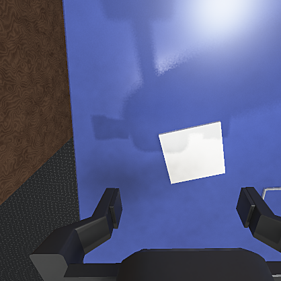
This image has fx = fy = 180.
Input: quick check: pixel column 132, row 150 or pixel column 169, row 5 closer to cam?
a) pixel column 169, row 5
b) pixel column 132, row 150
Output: a
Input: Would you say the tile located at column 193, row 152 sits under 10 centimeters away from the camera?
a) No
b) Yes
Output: a
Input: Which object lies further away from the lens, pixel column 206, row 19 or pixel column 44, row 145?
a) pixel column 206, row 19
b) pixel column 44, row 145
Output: b
